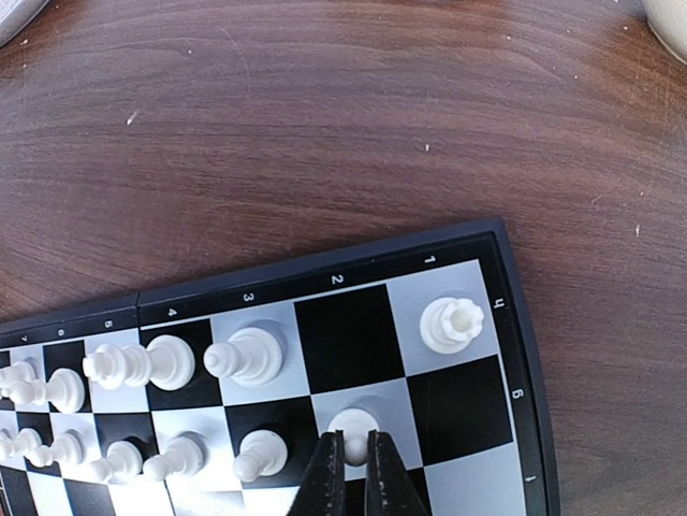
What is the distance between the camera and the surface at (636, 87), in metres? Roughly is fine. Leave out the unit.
0.15
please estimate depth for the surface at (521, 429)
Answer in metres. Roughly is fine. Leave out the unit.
0.10
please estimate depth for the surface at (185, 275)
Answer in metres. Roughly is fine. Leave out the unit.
0.14
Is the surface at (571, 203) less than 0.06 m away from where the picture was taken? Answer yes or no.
no
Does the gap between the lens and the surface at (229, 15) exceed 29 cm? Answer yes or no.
no
